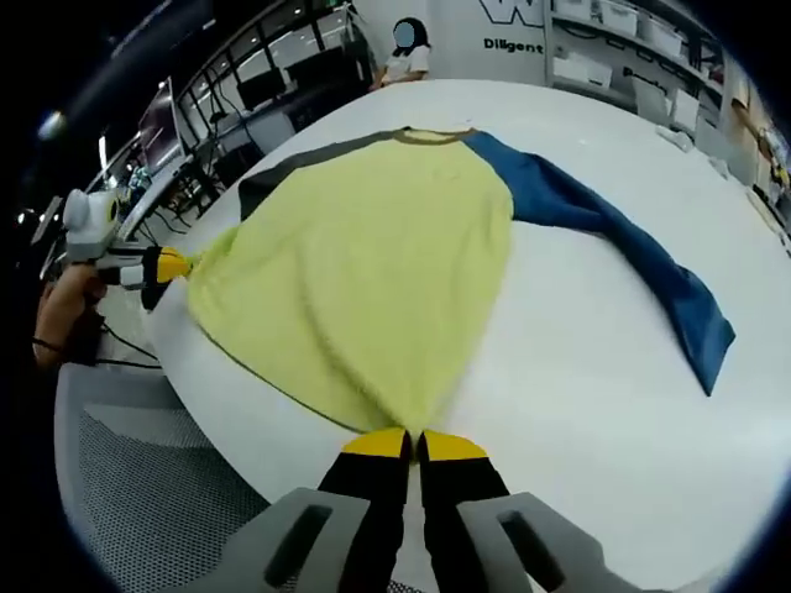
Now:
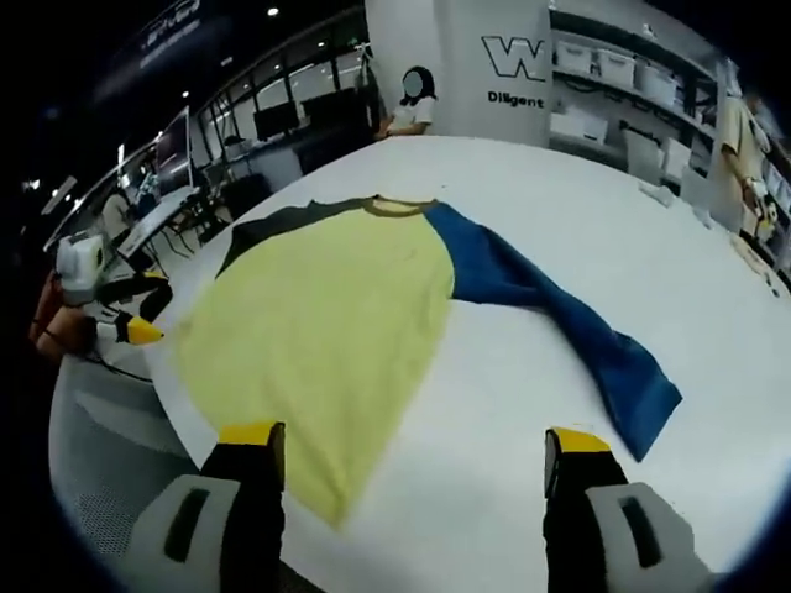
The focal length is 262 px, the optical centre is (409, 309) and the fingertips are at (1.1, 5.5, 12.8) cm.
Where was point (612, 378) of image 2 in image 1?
[680, 308]
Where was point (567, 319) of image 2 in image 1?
[634, 247]
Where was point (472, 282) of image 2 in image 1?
[532, 203]
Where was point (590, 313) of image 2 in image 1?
[653, 243]
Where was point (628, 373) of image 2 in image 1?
[692, 305]
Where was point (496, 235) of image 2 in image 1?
[546, 161]
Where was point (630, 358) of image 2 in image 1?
[693, 291]
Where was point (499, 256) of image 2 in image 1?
[555, 181]
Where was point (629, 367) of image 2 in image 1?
[693, 299]
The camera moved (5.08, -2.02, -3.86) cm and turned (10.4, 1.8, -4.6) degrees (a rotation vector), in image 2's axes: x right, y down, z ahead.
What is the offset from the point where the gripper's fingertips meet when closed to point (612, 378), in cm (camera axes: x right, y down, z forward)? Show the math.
Match in image 1: (680, 308)
Lens distortion: too large to triangulate
Depth ≈ 17.4 cm
Right of the camera ≈ 17.9 cm
Down from the camera ≈ 6.1 cm
Offset = (right, down, depth) - fingertips = (17.9, 6.1, 17.4) - (1.1, 5.5, 12.8) = (16.8, 0.6, 4.6) cm
Would the fingertips close on that exact spot? no
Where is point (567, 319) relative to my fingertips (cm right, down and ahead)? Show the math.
Match in image 1: (634, 247)
Lens distortion: too large to triangulate
Depth ≈ 21.7 cm
Right of the camera ≈ 15.1 cm
Down from the camera ≈ 1.0 cm
Offset = (right, down, depth) - fingertips = (15.1, 1.0, 21.7) - (1.1, 5.5, 12.8) = (14.0, -4.5, 8.9) cm
Would the fingertips close on that exact spot? no
